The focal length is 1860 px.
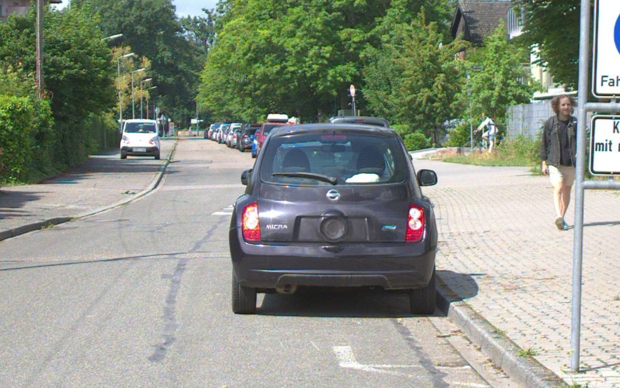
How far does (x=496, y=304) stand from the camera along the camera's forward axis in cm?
1444

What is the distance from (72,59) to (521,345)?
4730cm

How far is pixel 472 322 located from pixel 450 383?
11.1 feet

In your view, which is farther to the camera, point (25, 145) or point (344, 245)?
point (25, 145)

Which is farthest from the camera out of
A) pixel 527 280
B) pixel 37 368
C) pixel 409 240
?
pixel 527 280

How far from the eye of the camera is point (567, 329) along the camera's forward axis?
40.9ft

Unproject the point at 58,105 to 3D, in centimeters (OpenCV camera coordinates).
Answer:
(-730, -255, 5375)

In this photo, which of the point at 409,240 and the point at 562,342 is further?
the point at 409,240

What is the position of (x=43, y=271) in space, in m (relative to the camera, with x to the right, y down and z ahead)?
(-2.86, 0.82, 19.85)

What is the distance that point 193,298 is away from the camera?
53.5 ft

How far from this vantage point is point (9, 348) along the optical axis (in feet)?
41.1

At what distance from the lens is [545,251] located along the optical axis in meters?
20.1

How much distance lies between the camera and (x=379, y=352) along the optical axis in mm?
12226

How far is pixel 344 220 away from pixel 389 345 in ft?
6.60

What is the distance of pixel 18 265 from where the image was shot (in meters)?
20.9

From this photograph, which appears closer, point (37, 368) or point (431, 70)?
point (37, 368)

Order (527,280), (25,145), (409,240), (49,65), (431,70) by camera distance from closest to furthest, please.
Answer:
(409,240)
(527,280)
(25,145)
(49,65)
(431,70)

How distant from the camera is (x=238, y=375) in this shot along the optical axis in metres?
11.0

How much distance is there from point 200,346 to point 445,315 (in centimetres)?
289

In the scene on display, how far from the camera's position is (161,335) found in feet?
43.7

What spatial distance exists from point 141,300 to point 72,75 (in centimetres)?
4286

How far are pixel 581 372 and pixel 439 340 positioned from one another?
9.26 ft

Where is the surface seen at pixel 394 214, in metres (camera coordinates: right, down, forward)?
(0.65, 0.16, 14.45)
